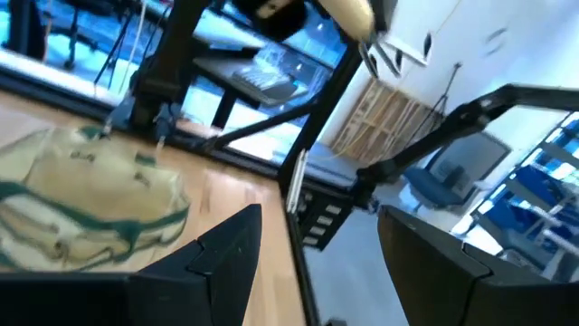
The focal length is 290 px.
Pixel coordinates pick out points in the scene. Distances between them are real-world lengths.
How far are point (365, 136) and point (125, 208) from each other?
3.461 meters

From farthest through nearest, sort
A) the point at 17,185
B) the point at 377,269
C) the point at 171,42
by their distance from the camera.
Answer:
the point at 377,269
the point at 171,42
the point at 17,185

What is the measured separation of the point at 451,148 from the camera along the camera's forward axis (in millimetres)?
2766

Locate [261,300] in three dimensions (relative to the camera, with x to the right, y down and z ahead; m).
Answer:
(-0.048, 0.211, 0.459)

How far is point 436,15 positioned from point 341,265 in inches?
104.07

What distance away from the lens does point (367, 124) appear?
3.560 metres

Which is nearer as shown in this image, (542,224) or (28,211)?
(28,211)

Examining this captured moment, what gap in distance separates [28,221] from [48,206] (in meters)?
0.024

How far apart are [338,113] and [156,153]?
3.042 metres

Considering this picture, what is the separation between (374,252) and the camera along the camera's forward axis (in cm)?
235.2

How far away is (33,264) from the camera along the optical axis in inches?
11.40

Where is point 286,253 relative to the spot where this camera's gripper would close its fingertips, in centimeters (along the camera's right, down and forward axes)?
(-2.2, 15.2, 46.7)

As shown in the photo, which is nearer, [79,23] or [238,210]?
[238,210]

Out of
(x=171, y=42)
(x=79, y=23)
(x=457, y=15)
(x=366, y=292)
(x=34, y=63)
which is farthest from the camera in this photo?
(x=457, y=15)

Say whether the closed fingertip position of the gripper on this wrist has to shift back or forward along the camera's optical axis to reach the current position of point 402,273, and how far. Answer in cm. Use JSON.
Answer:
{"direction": "back", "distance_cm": 2.2}

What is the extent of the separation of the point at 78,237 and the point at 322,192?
604mm

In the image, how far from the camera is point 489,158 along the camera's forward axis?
8.106ft

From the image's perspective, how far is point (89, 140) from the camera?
0.359 metres

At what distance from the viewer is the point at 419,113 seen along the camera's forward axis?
354.0 centimetres

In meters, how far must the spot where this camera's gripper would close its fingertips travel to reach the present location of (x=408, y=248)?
0.035

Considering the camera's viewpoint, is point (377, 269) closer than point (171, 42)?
No

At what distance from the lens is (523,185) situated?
2.942 metres

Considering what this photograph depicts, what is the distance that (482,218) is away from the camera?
10.294 ft

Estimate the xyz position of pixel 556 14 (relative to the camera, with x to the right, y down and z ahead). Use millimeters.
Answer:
(2696, -1538, 2965)

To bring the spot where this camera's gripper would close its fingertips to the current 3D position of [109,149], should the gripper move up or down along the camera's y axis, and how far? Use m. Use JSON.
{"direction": "up", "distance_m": 0.040}

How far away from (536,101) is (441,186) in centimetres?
234.0

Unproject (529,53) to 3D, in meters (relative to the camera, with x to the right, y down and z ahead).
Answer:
(2.575, -1.214, 3.142)
